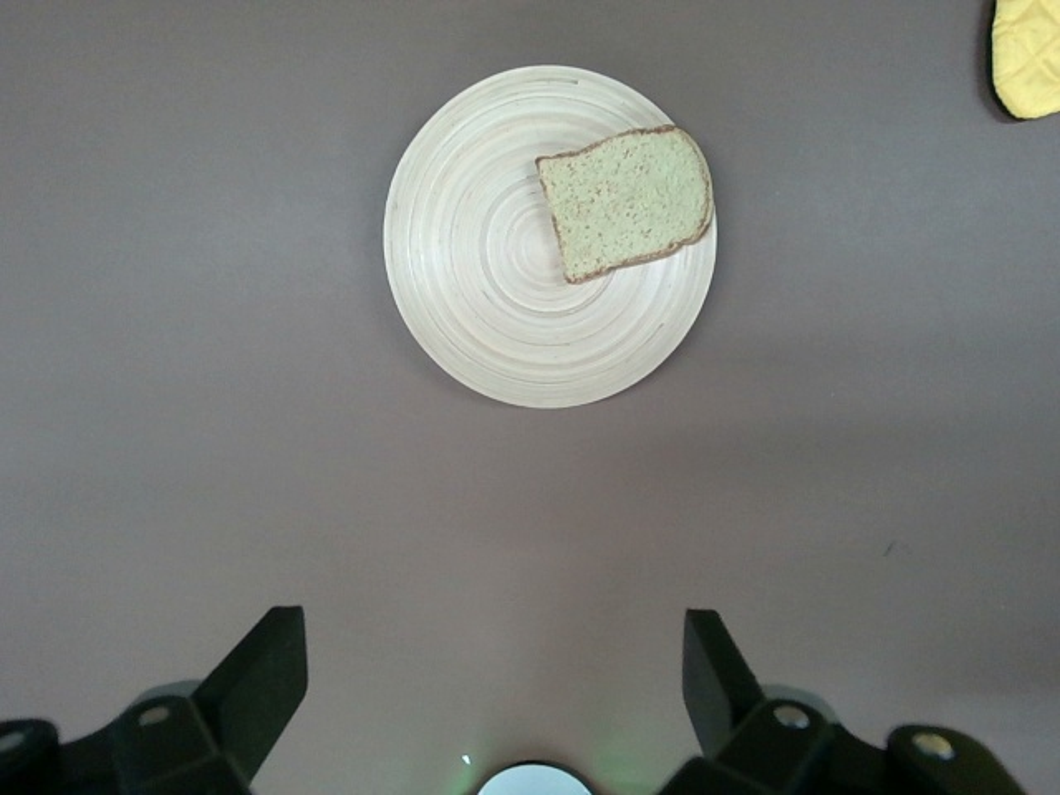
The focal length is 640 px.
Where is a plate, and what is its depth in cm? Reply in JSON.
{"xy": [527, 338], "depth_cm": 63.1}
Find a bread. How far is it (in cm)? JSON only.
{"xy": [631, 197], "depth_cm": 57.0}
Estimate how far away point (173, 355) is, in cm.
65.8
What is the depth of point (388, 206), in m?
0.596
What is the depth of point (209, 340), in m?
0.654
